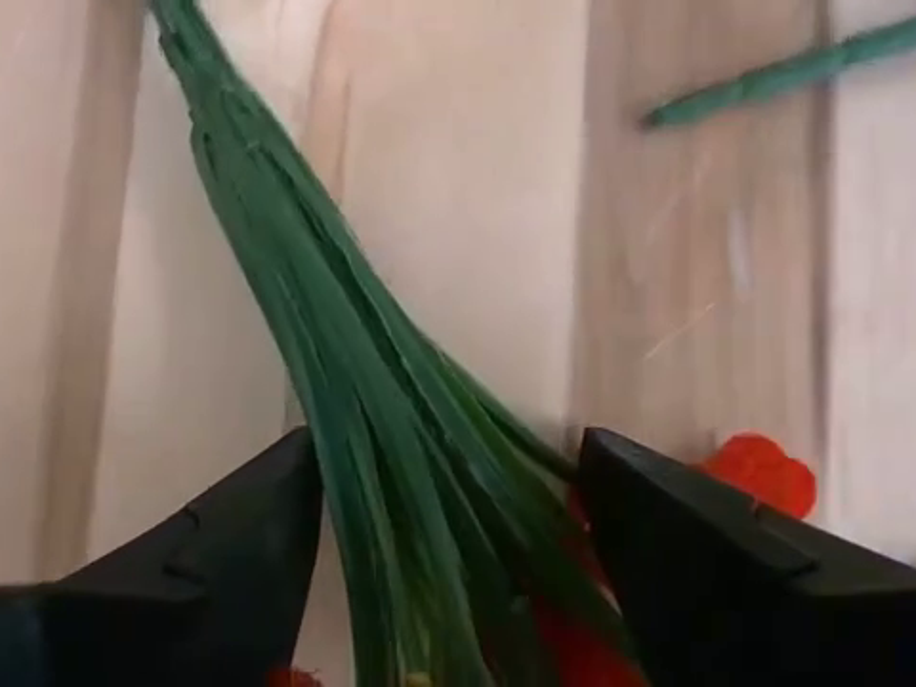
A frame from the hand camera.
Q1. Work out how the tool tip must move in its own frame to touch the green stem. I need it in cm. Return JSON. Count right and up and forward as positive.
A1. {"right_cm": 6.7, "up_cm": 6.5, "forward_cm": 2.1}

